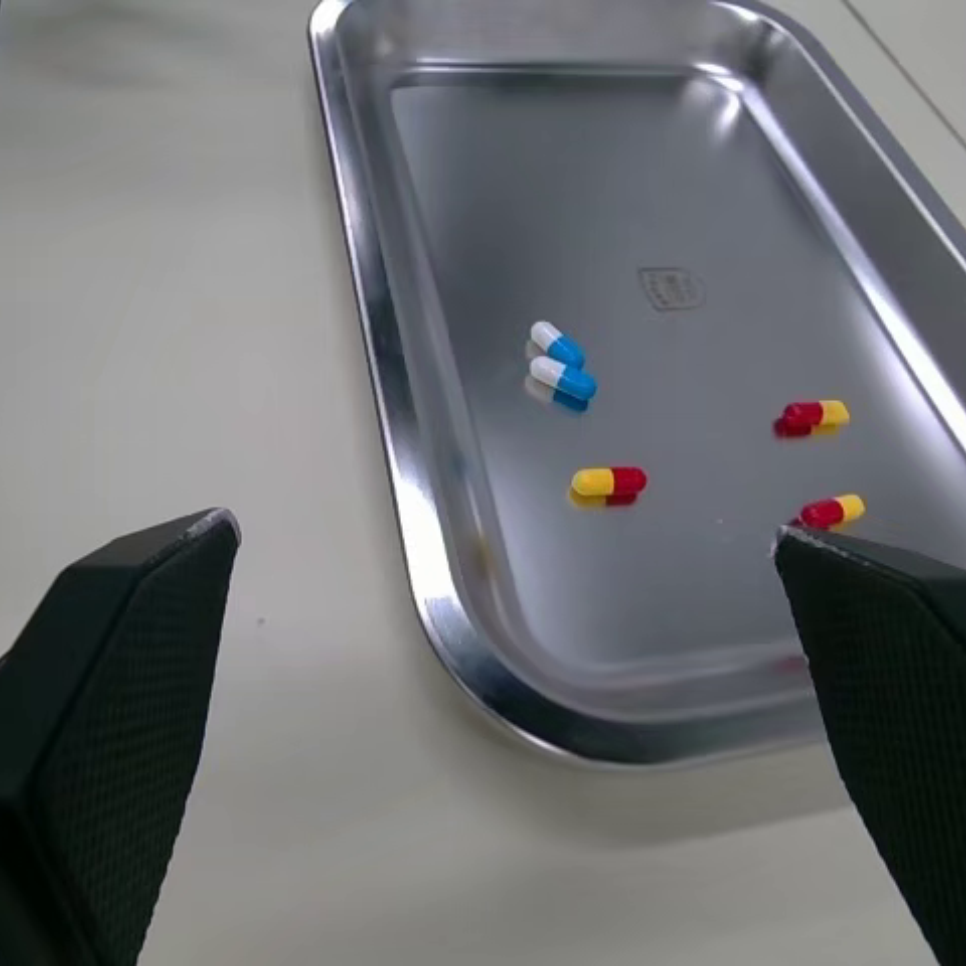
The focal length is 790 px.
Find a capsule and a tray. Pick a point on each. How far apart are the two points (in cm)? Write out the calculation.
Capsule: pixel (544, 333), depth: about 24.2 cm
Tray: pixel (661, 180), depth: about 29.7 cm
Offset across the image: about 8.6 cm
Depth offset = 29.7 - 24.2 = 5.5 cm
Total distance = sqrt(offset across the image^2 + depth offset^2) = sqrt(8.6^2 + 5.5^2) = 10.2 cm
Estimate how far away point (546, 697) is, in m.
0.16
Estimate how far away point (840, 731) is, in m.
0.09
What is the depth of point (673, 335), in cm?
25.6
